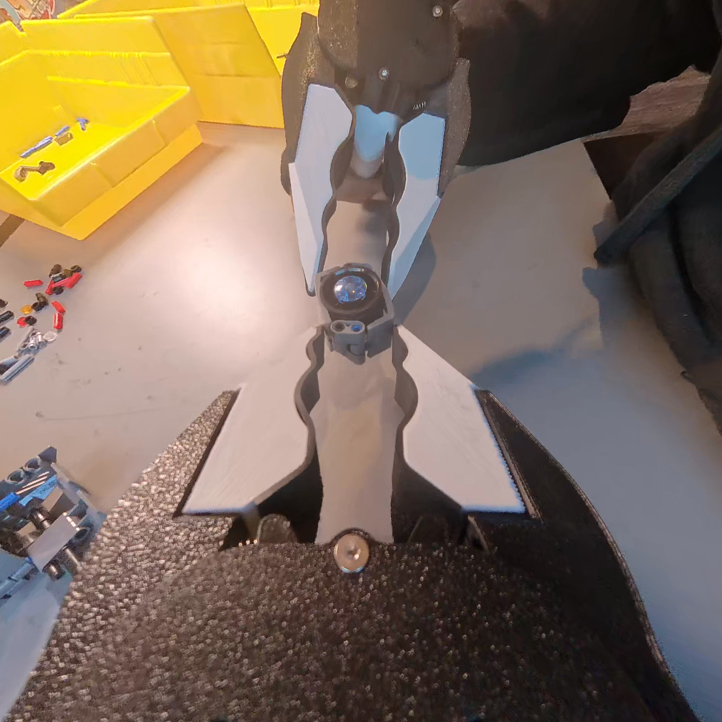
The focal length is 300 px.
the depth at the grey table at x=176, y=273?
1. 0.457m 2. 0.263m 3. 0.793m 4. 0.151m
2
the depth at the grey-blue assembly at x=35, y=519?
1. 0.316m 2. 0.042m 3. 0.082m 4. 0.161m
4
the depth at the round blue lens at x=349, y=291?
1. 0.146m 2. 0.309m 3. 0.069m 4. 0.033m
1
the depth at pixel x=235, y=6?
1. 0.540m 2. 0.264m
2
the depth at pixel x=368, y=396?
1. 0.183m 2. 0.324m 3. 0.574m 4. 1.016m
1
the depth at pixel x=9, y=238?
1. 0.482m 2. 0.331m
2
